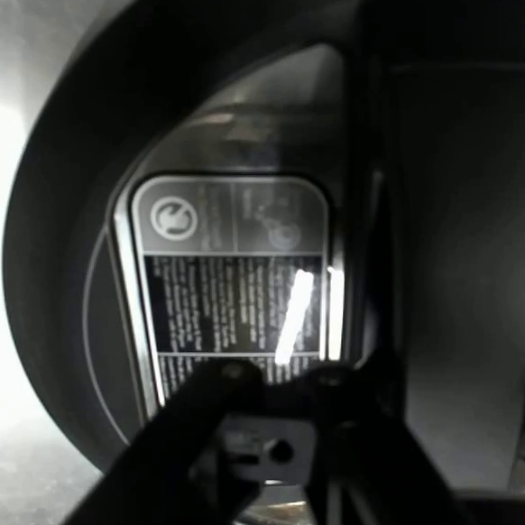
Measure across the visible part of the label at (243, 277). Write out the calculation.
Actual span ≈ 4.6 cm
Edge pixels: (141, 291), (326, 267)
Span in pixels = √((326 − 141)² + (291 − 267)²) = 187 px
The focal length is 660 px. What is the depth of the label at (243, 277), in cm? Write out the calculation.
Depth = focal length × actual span / span in pixels = 660 × 4.6 / 187 = 16.2 cm
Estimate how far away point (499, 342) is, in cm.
13.2
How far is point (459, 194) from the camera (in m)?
0.126
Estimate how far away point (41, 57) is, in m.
0.241
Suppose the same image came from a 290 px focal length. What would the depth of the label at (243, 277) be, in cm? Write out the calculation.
Depth = focal length × actual span / span in pixels = 290 × 4.6 / 187 = 7.1 cm
